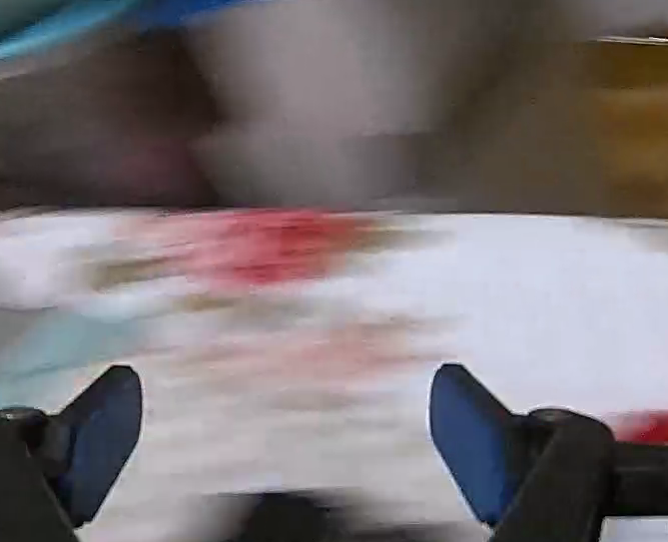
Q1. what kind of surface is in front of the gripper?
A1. a white surface with a reddish floral-looking pattern

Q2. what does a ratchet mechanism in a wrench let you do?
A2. it lets you keep turning a fastener one way without lifting the wrench off to reset it.

Q3. quick q: point <304, 416> under 5in from the cam? Yes or no?
A3. No.

Q4. please estimate depth for the spot near <399, 290>
Measure in inches. Roughly is fine.
A4. 14

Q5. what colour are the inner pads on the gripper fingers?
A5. the inner pads are dark blue.

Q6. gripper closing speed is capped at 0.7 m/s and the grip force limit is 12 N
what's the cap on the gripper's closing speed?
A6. the closing speed is capped at 0.7 m/s.

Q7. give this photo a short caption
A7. blurry wrist-cam view of an open gripper

